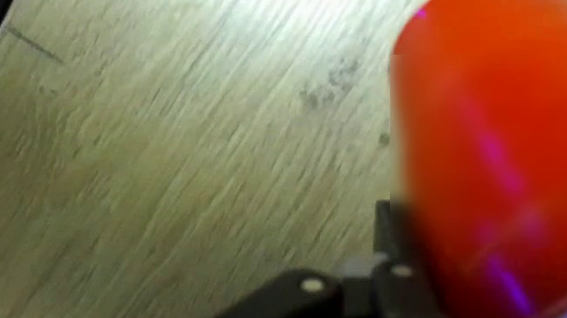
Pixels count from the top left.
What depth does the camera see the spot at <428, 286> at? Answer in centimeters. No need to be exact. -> approximately 12 centimeters
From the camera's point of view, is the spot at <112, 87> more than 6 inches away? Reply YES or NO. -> YES
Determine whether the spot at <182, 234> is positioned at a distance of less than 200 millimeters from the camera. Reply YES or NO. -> NO
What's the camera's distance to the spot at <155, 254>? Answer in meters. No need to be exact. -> approximately 0.24 meters
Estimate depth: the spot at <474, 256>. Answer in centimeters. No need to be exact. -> approximately 12 centimeters
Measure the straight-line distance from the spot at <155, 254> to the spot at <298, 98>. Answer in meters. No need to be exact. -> approximately 0.08 meters
